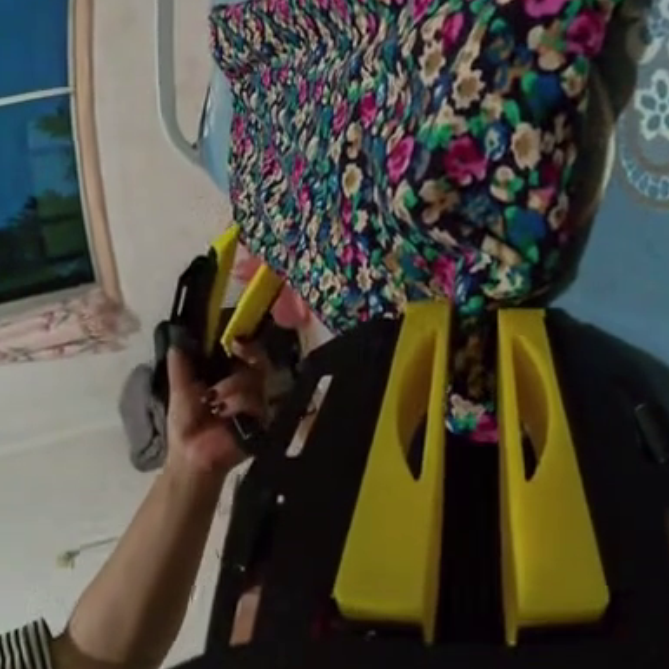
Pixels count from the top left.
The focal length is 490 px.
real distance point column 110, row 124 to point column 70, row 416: 2.6 m
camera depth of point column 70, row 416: 4.5 m
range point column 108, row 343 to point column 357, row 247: 4.7 m
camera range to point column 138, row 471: 4.0 m
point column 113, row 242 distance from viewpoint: 4.4 m
